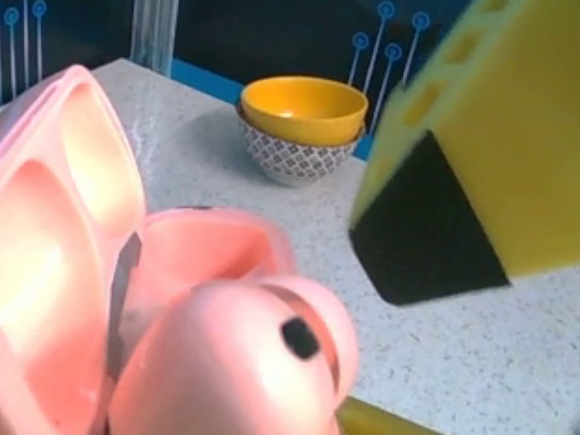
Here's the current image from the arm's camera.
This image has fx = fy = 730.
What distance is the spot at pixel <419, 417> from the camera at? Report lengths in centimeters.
In camera coordinates, the spot at pixel <419, 417> has a depth of 47.4 centimeters.
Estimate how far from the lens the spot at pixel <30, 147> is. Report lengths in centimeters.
Along the camera's viewing axis, the spot at pixel <30, 147> is 6.4 centimeters out.
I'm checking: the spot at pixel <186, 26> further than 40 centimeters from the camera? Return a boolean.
True
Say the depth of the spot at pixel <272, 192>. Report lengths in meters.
The spot at pixel <272, 192> is at a depth of 0.652 meters.
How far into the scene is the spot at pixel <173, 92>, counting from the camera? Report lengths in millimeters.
Looking through the camera, the spot at pixel <173, 92> is about 786 millimeters away.
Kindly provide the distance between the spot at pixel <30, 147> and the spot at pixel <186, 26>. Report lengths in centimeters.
The actual distance between the spot at pixel <30, 147> and the spot at pixel <186, 26> is close to 82.5 centimeters.
